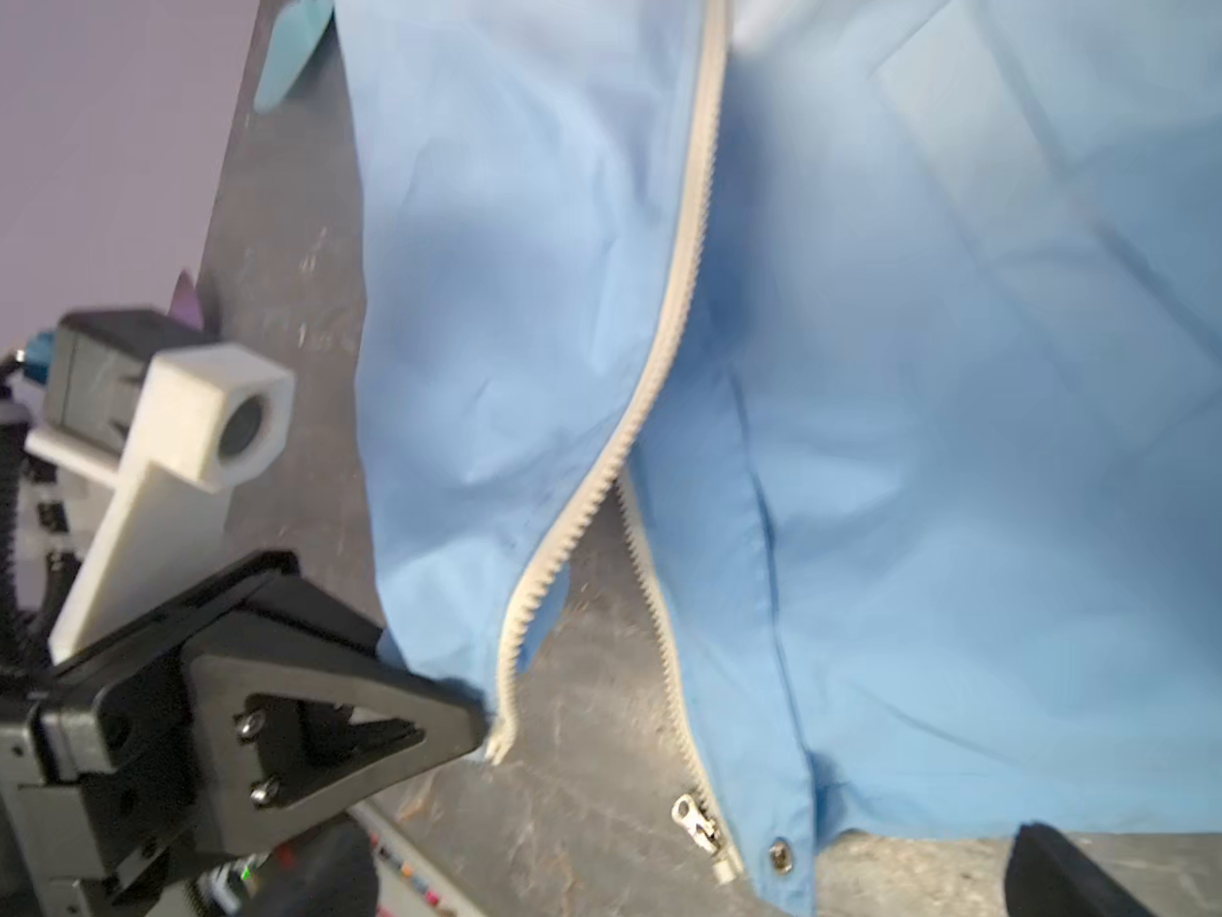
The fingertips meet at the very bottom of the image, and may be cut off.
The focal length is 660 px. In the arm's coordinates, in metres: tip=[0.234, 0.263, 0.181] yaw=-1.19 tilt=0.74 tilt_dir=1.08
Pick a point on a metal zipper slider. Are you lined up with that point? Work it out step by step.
Metal zipper slider: pixel (695, 818)
Where the gripper would land, going straight down: (893, 688)
Offset right in the picture ≈ -0.093 m
Offset up in the picture ≈ -0.066 m
Picture right, in the arm's axes = (cos(yaw), sin(yaw)) = (cos(-1.19), sin(-1.19)) = (0.372, -0.928)
Picture up, in the arm's axes = (-sin(yaw), cos(yaw)) = (0.928, 0.372)
Move = offset right × picture right + offset up × picture up = -0.093 × (0.372, -0.928) + (-0.066) × (0.928, 0.372) = (-0.096, 0.062) m
Target = tip + move = (0.234, 0.263) + (-0.096, 0.062) = (0.138, 0.325) m
Distance to move = √((-0.096)² + 0.062²) = 0.114 m
Lined up (within 0.02 m)? 0.114 ≥ 0.02, so no
